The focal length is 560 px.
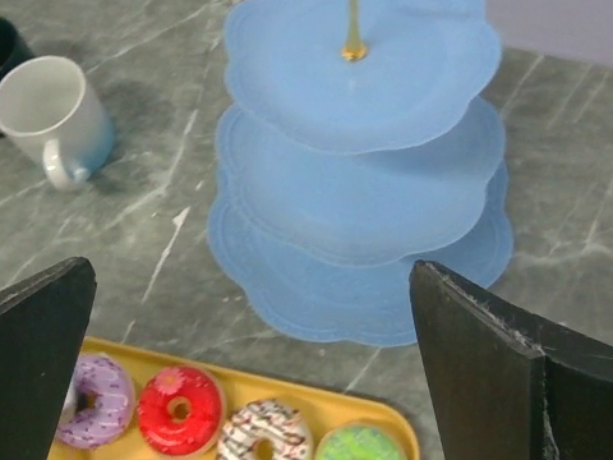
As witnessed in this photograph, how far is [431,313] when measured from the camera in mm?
131

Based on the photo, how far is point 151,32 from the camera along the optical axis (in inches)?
24.09

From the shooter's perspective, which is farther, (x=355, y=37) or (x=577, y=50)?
(x=577, y=50)

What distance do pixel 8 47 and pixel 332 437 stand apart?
0.485 metres

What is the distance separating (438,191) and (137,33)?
41.3cm

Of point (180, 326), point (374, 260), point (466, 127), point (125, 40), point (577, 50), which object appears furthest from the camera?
point (125, 40)

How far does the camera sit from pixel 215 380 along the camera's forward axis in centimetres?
43.4

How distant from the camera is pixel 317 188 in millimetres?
400

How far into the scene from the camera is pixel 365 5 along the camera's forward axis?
0.336 meters

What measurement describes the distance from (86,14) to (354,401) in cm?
52.7

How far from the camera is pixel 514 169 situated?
0.514 meters

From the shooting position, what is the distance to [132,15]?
24.58 inches

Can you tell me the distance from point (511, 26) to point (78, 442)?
541mm

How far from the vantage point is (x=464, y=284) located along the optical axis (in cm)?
12.3

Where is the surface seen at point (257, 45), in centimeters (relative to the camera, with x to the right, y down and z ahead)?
(-3.0, -11.1, 32.7)

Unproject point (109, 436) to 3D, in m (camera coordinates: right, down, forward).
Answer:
(-0.150, 0.156, 0.417)

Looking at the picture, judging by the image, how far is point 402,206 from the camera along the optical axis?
0.387m

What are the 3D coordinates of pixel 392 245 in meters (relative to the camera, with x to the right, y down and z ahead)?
(0.056, 0.010, 0.371)

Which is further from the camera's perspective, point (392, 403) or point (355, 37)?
point (392, 403)

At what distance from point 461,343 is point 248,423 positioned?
1.064ft

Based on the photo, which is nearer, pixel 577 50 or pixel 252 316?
pixel 252 316

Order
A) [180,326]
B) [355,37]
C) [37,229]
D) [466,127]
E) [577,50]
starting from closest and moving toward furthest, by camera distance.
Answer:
[355,37]
[466,127]
[180,326]
[37,229]
[577,50]

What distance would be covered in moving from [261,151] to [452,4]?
0.166m
